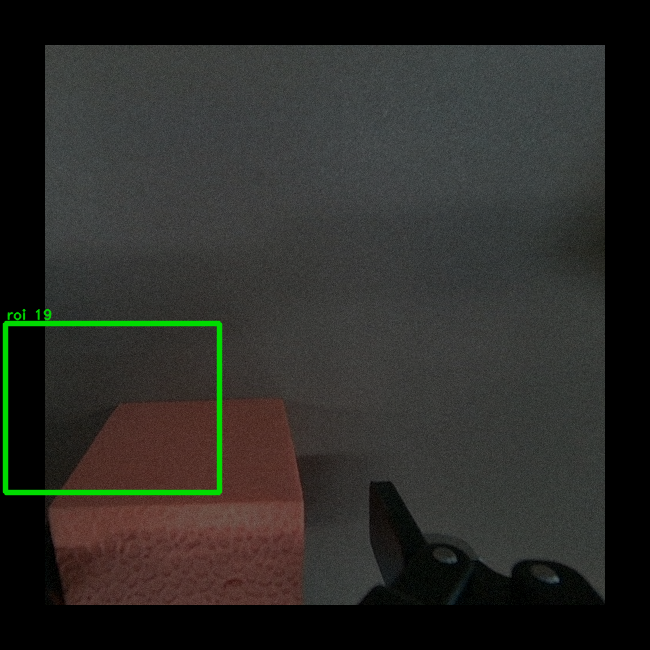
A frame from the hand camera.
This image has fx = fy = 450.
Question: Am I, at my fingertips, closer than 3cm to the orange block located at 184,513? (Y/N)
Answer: N.

